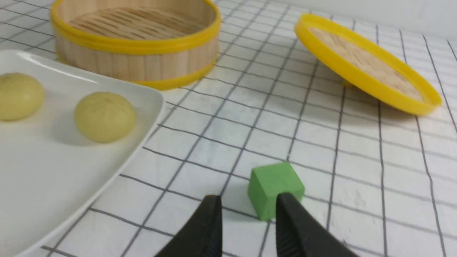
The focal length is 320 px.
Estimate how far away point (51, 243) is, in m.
0.24
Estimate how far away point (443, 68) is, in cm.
54.7
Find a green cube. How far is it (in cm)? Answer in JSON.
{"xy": [275, 179], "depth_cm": 26.3}
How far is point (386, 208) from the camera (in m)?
0.29
